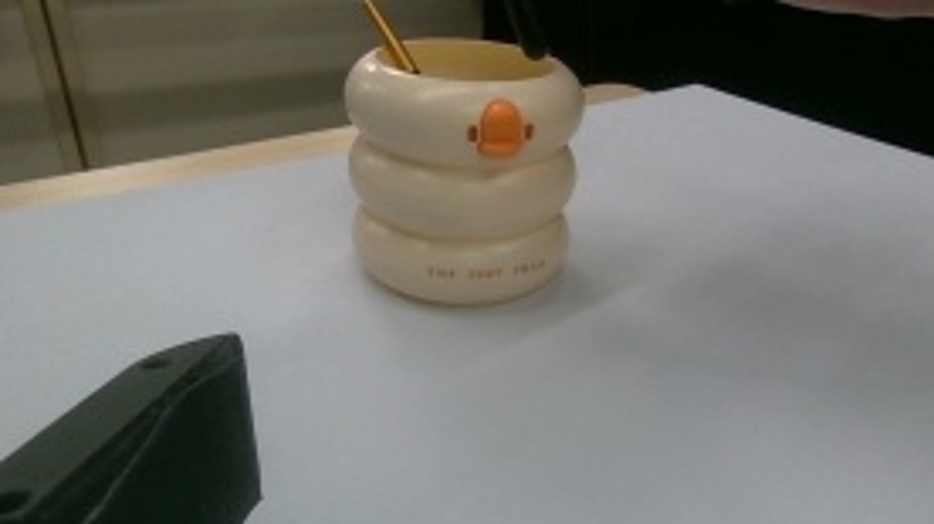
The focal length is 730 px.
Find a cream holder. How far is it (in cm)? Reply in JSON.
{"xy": [461, 157], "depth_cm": 28.5}
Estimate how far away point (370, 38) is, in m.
1.675
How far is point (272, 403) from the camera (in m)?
0.261
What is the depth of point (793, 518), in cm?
23.2
